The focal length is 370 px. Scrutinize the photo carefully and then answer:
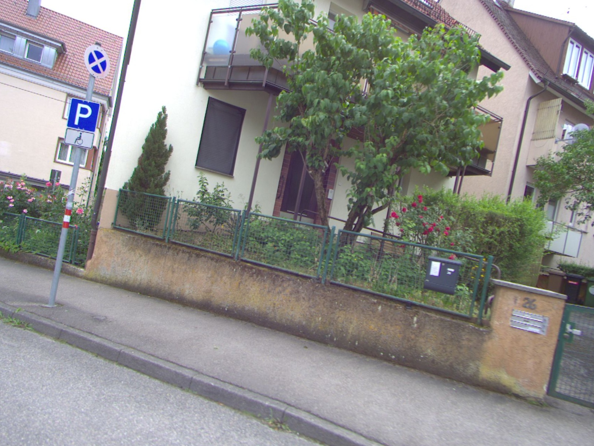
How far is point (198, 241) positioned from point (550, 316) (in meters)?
5.30

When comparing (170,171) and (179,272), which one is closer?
(179,272)

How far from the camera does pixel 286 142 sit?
257 inches

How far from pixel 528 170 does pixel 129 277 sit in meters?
15.7

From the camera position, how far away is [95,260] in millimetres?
6976

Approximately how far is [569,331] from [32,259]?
9.63 m

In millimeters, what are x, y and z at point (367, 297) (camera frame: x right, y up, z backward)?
(944, -959, -4931)

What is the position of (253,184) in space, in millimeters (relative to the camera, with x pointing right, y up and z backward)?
(-1014, 838, -8416)

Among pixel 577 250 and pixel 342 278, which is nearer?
pixel 342 278

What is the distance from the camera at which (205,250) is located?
6107 mm

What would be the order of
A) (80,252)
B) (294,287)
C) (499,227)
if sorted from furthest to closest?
(80,252)
(499,227)
(294,287)

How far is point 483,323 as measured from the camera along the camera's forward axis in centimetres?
441

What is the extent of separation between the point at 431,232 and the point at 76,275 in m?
6.68

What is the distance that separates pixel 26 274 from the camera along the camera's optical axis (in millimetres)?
7004

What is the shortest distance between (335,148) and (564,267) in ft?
40.2

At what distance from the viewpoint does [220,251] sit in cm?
616

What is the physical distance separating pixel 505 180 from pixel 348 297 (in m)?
12.9

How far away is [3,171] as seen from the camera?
76.4 feet

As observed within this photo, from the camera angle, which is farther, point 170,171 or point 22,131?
point 22,131

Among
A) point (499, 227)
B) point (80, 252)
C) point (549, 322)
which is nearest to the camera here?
point (549, 322)

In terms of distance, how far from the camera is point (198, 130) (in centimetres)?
778

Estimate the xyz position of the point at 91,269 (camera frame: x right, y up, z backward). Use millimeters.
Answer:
(-4002, -874, -6999)

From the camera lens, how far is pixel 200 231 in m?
7.77
